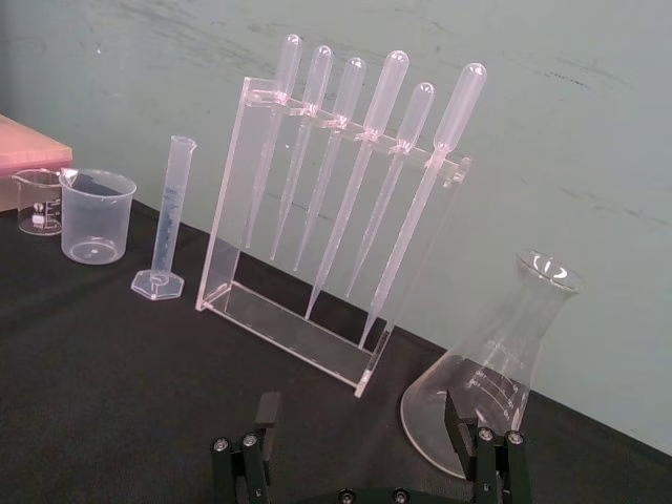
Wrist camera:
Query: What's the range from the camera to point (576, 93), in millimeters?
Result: 520
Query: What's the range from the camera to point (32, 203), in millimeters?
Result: 356
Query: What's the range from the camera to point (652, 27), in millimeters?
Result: 476
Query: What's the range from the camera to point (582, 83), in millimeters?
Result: 514
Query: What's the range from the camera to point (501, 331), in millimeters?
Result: 260
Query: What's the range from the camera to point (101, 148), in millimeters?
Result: 819
